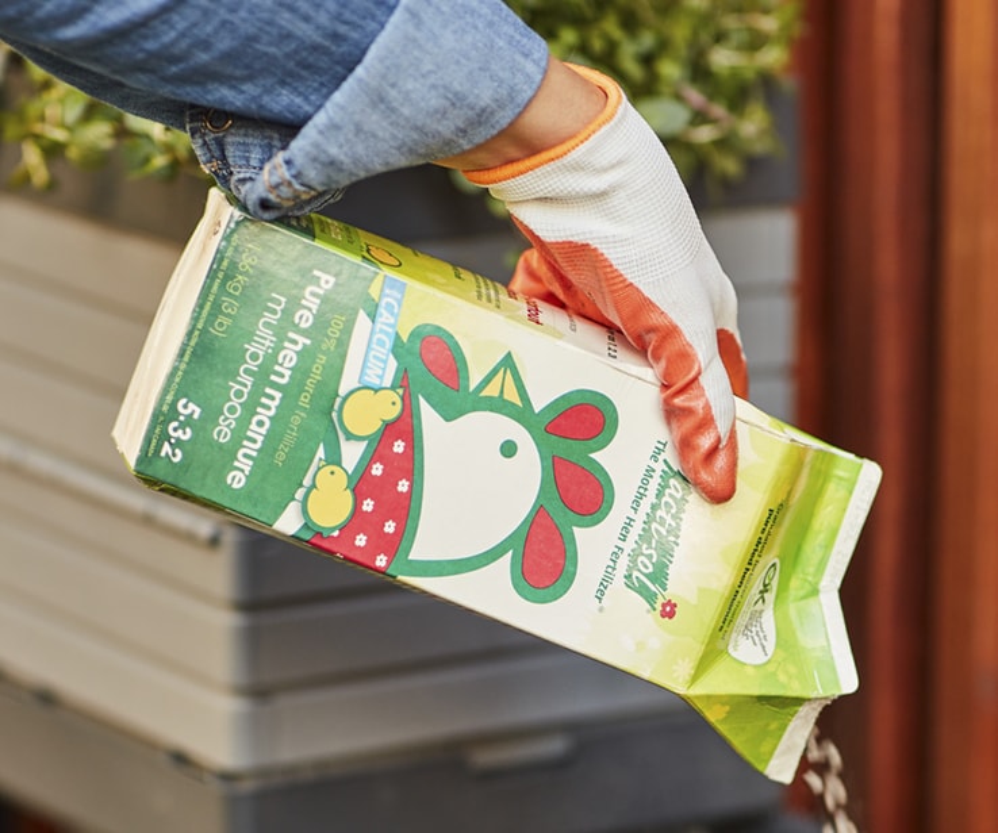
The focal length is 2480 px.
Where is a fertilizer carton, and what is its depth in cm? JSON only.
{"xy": [498, 467], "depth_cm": 97.1}
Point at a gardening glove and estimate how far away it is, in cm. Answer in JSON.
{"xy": [636, 269], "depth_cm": 95.1}
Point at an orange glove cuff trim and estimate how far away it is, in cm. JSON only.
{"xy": [563, 146], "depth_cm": 92.1}
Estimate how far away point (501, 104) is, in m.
0.899
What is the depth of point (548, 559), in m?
0.981
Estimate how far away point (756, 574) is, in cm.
101.3
